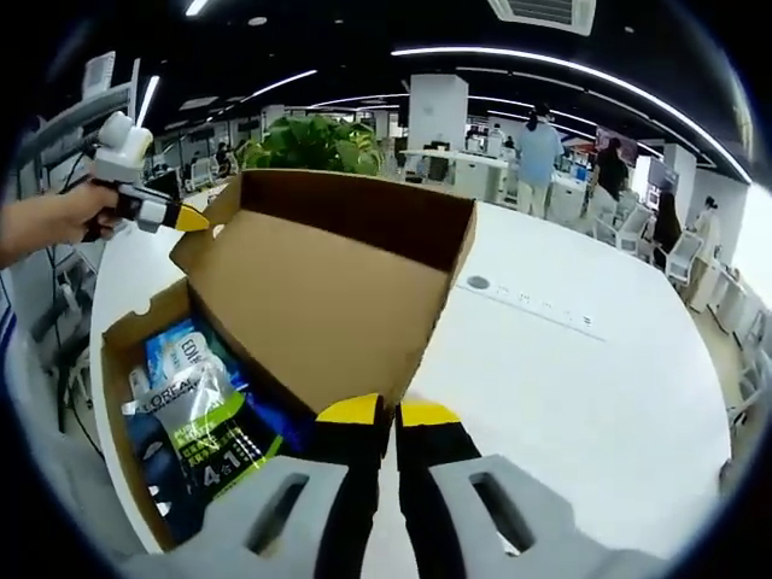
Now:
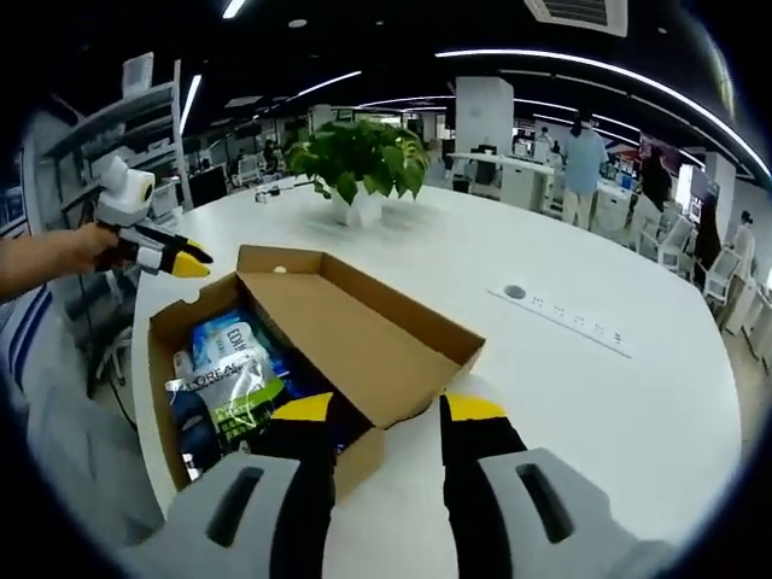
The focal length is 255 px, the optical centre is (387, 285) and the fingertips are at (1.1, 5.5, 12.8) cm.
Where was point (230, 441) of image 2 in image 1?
[193, 468]
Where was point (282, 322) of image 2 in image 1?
[235, 329]
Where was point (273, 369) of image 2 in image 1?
[231, 382]
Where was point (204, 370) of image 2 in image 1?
[160, 388]
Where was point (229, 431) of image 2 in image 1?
[192, 456]
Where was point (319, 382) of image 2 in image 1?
[279, 393]
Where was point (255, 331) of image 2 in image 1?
[209, 340]
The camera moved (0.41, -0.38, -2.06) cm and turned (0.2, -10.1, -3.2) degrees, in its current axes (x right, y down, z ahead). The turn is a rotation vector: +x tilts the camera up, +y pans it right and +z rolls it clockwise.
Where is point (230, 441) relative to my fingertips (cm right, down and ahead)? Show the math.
In image 1: (193, 468)
Lens distortion: too large to triangulate
Estimated depth ≈ 14.0 cm
Right of the camera ≈ -12.1 cm
Down from the camera ≈ 12.0 cm
Offset = (right, down, depth) − fingertips = (-12.1, 12.0, 14.0) − (1.1, 5.5, 12.8) = (-13.2, 6.5, 1.2) cm
Between the fingers? no
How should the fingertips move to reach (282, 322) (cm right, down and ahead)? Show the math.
In image 1: (235, 329)
Lens distortion: too large to triangulate
Estimated depth ≈ 23.1 cm
Right of the camera ≈ -10.1 cm
Down from the camera ≈ 3.6 cm
Offset = (right, down, depth) − fingertips = (-10.1, 3.6, 23.1) − (1.1, 5.5, 12.8) = (-11.2, -1.9, 10.3) cm
Between the fingers? no
